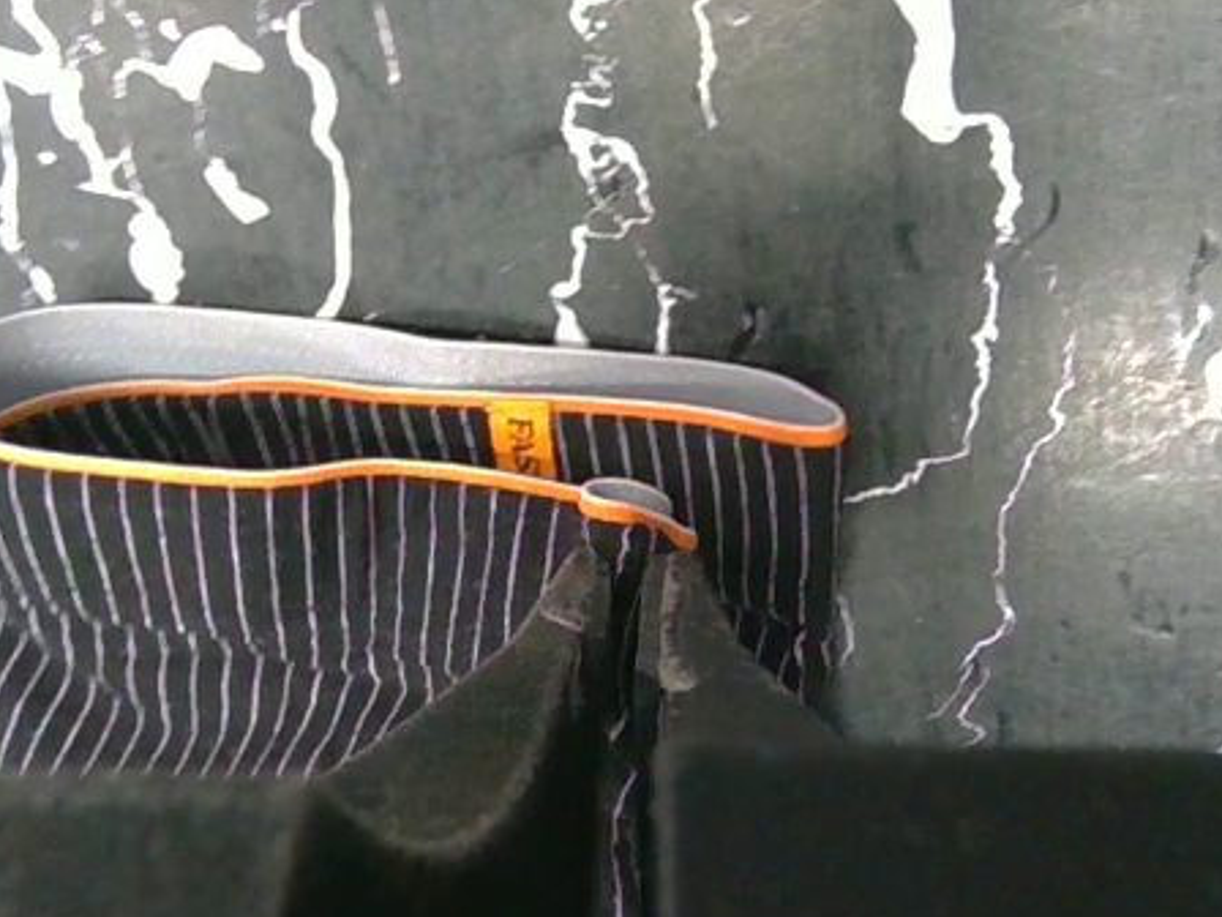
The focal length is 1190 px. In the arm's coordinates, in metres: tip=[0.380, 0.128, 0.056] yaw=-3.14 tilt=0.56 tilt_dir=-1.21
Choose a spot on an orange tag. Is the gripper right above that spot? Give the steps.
Orange tag: at (516, 418)
Where the gripper would land: (677, 493)
Error right in the picture ≈ -0.025 m
Error up in the picture ≈ 0.010 m
Picture right, in the arm's axes = (cos(yaw), sin(yaw)) = (cos(-3.14), sin(-3.14)) = (-1.000, -0.002)
Picture up, in the arm's axes = (-sin(yaw), cos(yaw)) = (0.002, -1.000)
Move = error right × picture right + error up × picture up = -0.025 × (-1.000, -0.002) + 0.010 × (0.002, -1.000) = (0.025, -0.010) m
Target = tip + move = (0.380, 0.128) + (0.025, -0.010) = (0.405, 0.118) m
Length of the move = √(0.025² + (-0.010)²) = 0.027 m
Lined up (within 0.02 m)? 0.027 ≥ 0.02, so no
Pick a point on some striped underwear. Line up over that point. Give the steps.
Striped underwear: at (268, 506)
Where the gripper would land: (677, 493)
Error right in the picture ≈ -0.063 m
Error up in the picture ≈ -0.005 m
Picture right, in the arm's axes = (cos(yaw), sin(yaw)) = (cos(-3.14), sin(-3.14)) = (-1.000, -0.002)
Picture up, in the arm's axes = (-sin(yaw), cos(yaw)) = (0.002, -1.000)
Move = error right × picture right + error up × picture up = -0.063 × (-1.000, -0.002) + (-0.005) × (0.002, -1.000) = (0.063, 0.005) m
Target = tip + move = (0.380, 0.128) + (0.063, 0.005) = (0.443, 0.133) m
Length of the move = √(0.063² + 0.005²) = 0.063 m
Already lined up (within 0.02 m)? 0.063 ≥ 0.02, so no
